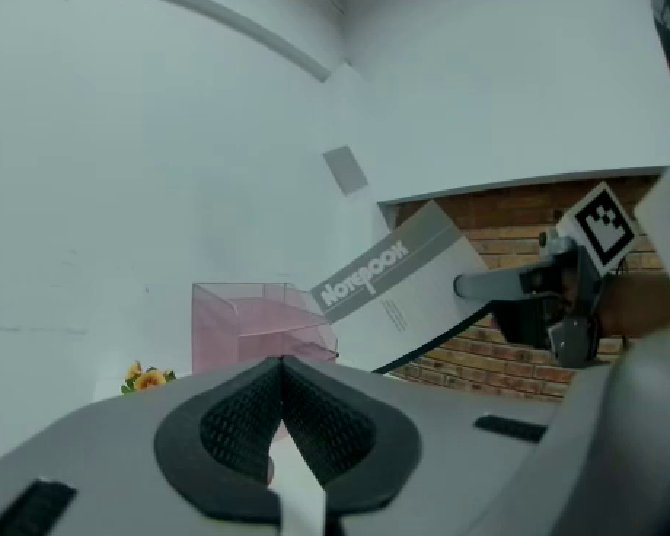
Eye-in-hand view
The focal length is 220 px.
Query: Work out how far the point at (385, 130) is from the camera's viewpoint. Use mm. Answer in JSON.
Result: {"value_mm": 965}
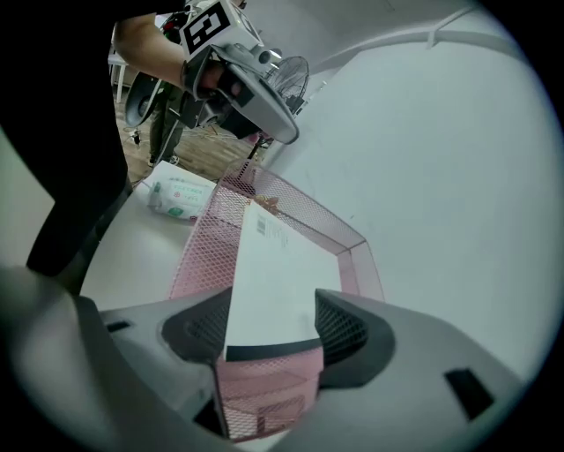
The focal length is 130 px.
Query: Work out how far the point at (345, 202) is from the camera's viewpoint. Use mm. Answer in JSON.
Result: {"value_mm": 421}
